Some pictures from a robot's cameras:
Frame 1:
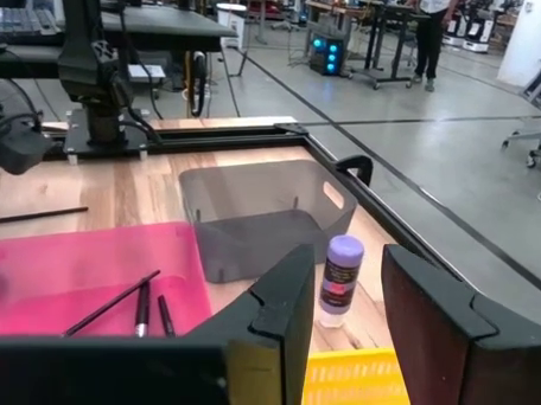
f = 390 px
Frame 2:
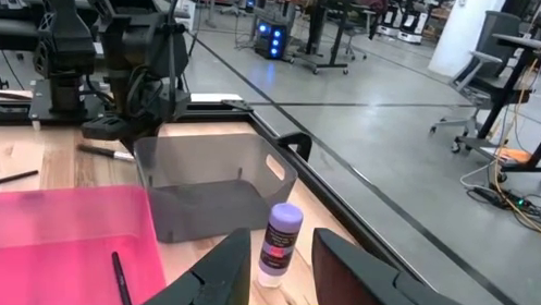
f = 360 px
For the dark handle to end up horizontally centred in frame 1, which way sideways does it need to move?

left

